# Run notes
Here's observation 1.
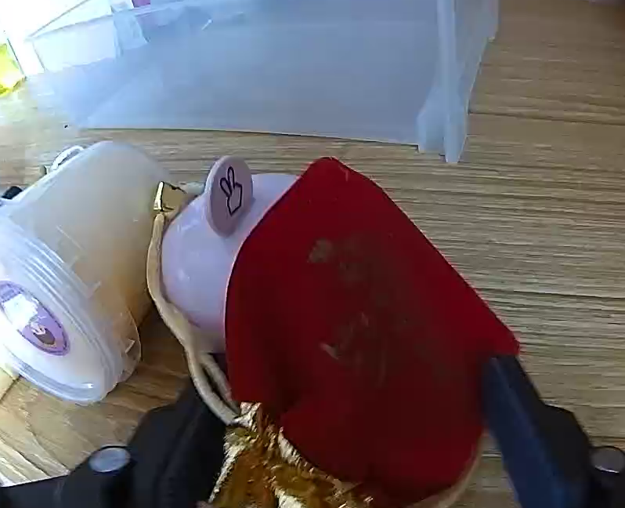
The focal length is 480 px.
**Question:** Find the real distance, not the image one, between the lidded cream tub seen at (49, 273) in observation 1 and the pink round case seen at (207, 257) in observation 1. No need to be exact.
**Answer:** Best guess: 0.04 m.

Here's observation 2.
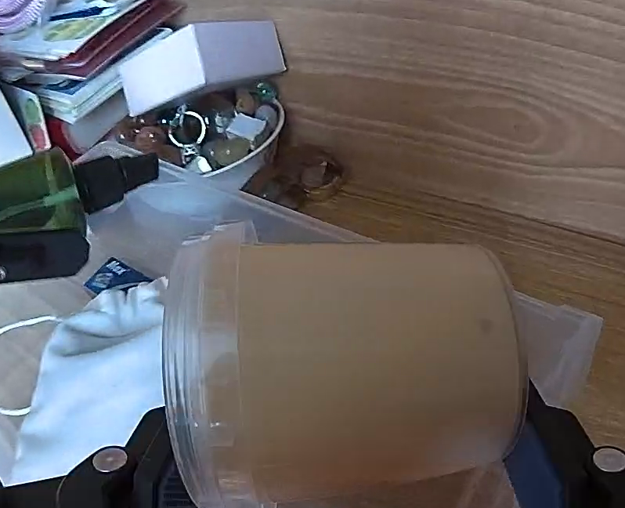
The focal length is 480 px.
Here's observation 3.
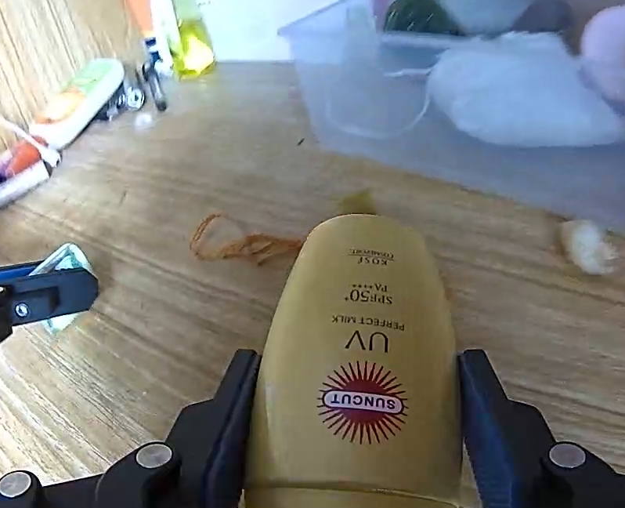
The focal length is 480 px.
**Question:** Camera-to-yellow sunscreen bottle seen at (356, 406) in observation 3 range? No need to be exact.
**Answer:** I'd say 0.09 m.

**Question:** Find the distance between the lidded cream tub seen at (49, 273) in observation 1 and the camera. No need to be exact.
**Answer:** That's 0.11 m.

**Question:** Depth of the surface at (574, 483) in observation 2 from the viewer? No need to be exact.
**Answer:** I'd estimate 0.07 m.

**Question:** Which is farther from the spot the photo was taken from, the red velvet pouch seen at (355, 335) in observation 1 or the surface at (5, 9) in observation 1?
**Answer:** The surface at (5, 9) in observation 1 sits farther back.

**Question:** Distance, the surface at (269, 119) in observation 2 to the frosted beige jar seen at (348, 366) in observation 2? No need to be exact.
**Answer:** Approximately 0.21 m.

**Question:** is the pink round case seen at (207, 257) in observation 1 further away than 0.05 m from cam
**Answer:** Yep.

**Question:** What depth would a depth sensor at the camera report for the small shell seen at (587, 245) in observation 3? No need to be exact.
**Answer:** The small shell seen at (587, 245) in observation 3 sits about 0.16 m away.

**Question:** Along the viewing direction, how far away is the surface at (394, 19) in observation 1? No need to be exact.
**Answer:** 0.15 m from the camera.

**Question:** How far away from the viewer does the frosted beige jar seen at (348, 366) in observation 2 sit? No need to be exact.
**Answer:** About 0.08 m.

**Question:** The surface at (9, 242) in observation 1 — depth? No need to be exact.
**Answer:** Roughly 0.11 m.

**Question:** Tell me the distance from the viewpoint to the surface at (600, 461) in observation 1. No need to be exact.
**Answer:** I'd estimate 0.07 m.

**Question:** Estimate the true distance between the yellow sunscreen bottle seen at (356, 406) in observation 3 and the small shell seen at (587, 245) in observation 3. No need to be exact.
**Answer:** Just about 0.12 m.

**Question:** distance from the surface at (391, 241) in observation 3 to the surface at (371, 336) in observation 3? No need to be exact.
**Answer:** Straight line: 0.03 m.

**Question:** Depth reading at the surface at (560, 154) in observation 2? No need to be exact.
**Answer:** The camera is 0.23 m from the surface at (560, 154) in observation 2.

